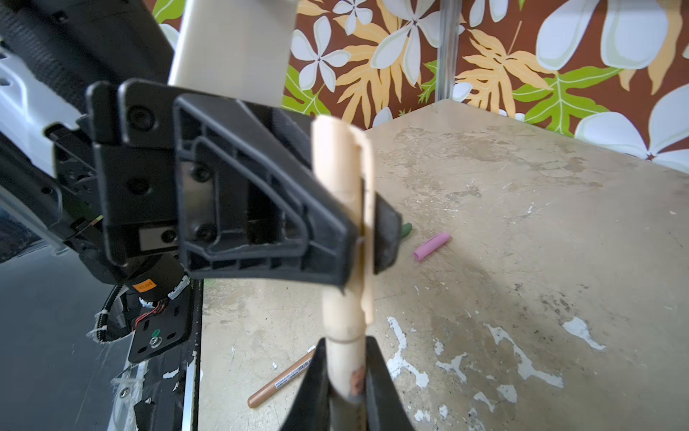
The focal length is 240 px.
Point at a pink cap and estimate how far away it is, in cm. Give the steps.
Position in the image: (441, 238)
Edges: (414, 257), (447, 233)
Span in the image = √((447 − 414)² + (257 − 233)²) = 41 px
Actual span ≈ 5.9 cm
Distance from the camera = focal length × actual span / span in the image = 240 × 5.9 / 41 = 34.5 cm
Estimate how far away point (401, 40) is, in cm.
63.4
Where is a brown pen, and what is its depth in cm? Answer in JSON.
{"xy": [293, 371], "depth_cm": 25.4}
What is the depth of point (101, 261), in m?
0.269
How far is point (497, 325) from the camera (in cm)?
25.6
